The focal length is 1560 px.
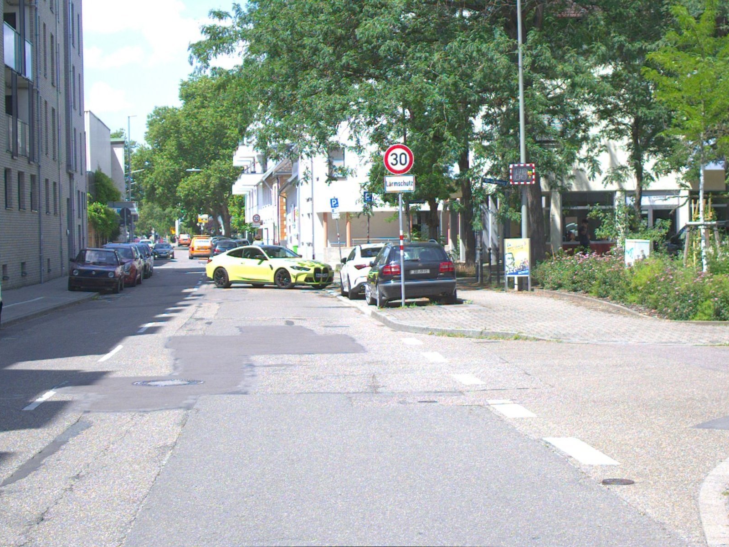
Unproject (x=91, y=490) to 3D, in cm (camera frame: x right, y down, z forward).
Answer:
(-169, 133, 964)

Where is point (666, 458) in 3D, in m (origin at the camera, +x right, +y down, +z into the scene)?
(2.08, 1.27, 10.79)

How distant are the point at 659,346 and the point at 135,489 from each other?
13268mm

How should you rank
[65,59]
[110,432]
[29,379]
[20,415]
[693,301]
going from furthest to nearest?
[65,59] > [693,301] > [29,379] > [20,415] > [110,432]

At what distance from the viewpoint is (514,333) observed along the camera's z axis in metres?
23.5

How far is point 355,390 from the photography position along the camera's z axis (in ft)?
52.0

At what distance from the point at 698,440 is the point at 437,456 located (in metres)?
2.26

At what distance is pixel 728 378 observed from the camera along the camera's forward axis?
16809 mm

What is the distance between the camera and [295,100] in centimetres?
4740

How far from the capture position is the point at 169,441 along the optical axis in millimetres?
12016

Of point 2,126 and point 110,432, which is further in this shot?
point 2,126

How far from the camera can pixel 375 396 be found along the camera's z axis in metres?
15.4

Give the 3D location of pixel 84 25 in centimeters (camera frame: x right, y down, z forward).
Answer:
(-1249, -1096, 6955)

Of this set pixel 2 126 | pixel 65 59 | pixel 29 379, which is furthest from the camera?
pixel 65 59

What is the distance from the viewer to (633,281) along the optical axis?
30.4m

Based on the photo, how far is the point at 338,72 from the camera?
43295mm

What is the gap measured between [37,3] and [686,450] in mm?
46875

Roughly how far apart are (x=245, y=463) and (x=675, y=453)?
303cm

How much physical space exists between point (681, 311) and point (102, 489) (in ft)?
57.5

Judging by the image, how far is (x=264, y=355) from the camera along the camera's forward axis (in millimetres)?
20756

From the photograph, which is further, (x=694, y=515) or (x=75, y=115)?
(x=75, y=115)

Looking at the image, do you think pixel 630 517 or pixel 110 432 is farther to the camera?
pixel 110 432

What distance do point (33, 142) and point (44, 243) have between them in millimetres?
3999
